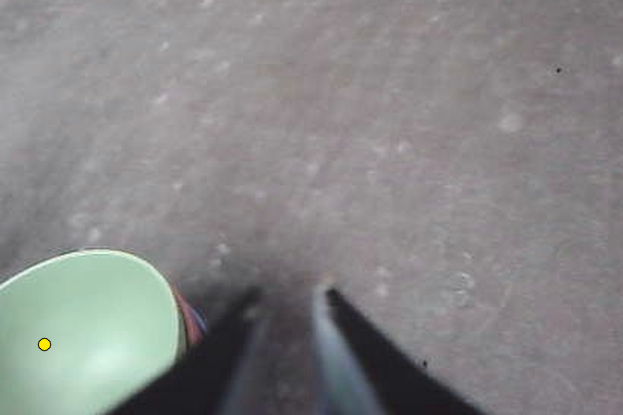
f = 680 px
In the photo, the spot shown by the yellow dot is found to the left of the gripper.
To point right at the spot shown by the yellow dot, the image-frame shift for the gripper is down.
